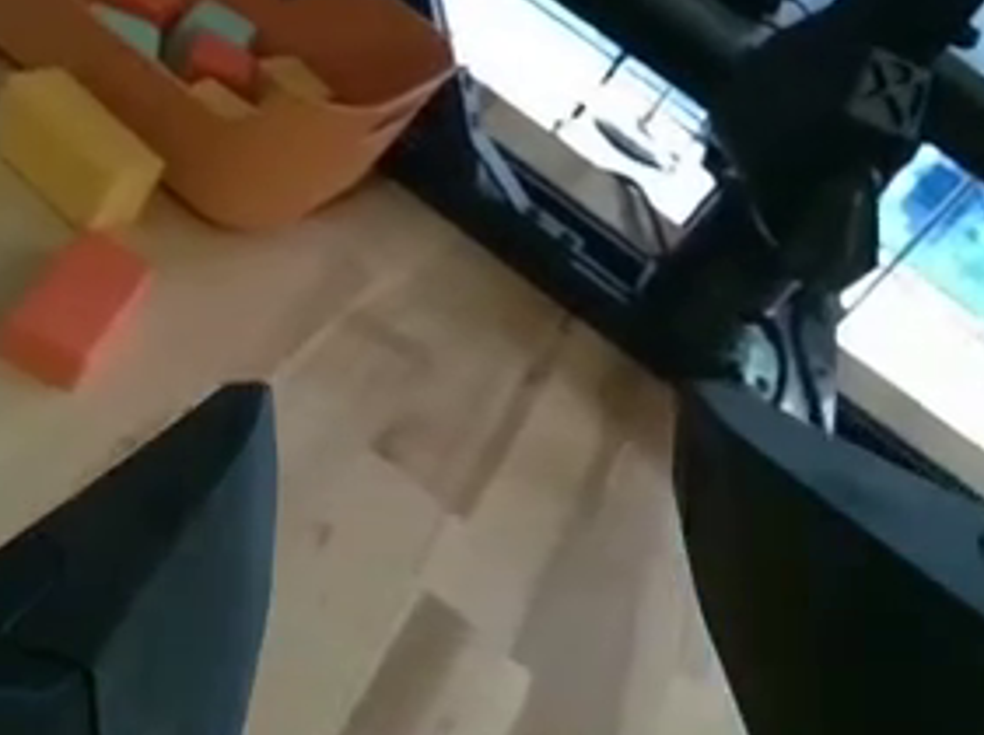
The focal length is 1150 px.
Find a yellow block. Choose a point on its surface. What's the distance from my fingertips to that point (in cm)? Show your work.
Where the fingertips would meet: at (496, 429), depth: about 10.9 cm
Yellow block: at (68, 145), depth: about 41.1 cm
Forward = object depth - fingertip depth = 41.1 - 10.9 = 30.2 cm
Right of the fingertips: about -12.4 cm
Down from the fingertips: about -5.1 cm
Total distance = sqrt(forward^2 + right^2 + down^2) = sqrt(30.2^2 + (-12.4)^2 + (-5.1)^2) = 33.0 cm
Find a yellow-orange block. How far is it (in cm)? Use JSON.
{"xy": [225, 103], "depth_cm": 44.6}
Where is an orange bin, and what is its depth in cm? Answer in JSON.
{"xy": [271, 162], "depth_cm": 44.6}
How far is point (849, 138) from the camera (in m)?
0.485
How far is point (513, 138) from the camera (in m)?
0.630
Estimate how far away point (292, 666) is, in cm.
32.3
